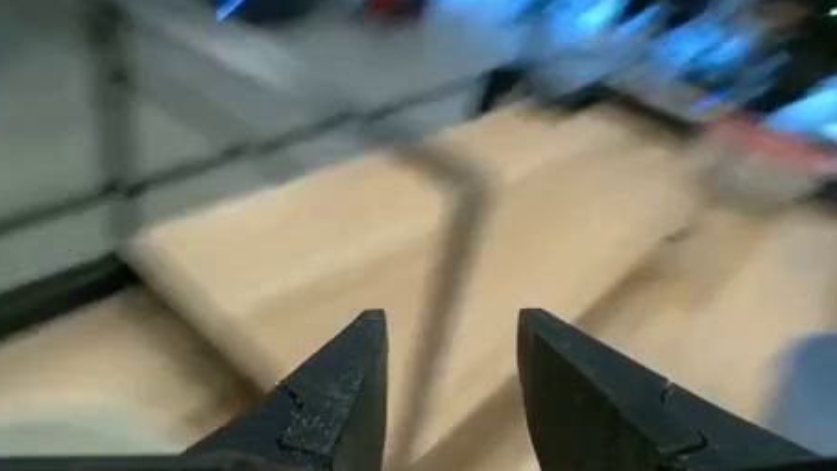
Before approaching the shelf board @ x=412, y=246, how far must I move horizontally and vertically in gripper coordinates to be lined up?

It's 2 millimeters to the left and 86 millimeters down in the gripper's frame.

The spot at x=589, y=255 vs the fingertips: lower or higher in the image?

In the image, the spot at x=589, y=255 appears higher than the fingertips.

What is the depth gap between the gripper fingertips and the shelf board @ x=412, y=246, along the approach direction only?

270 millimeters from the fingertips.

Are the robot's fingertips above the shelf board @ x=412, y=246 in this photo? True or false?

False.

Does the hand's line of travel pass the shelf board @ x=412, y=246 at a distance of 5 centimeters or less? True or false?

False.

